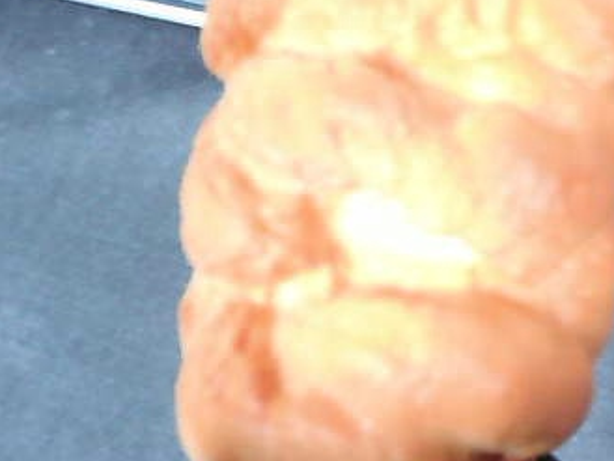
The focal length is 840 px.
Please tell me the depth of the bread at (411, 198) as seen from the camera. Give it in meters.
0.082 meters.
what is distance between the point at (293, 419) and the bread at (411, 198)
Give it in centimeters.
I get 2.4 centimeters.
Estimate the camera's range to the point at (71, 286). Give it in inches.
Approximately 13.6 inches.
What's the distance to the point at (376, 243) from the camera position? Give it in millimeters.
It's roughly 84 millimeters from the lens.
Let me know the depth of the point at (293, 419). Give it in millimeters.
It's roughly 79 millimeters from the lens.
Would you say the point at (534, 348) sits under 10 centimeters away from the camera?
yes
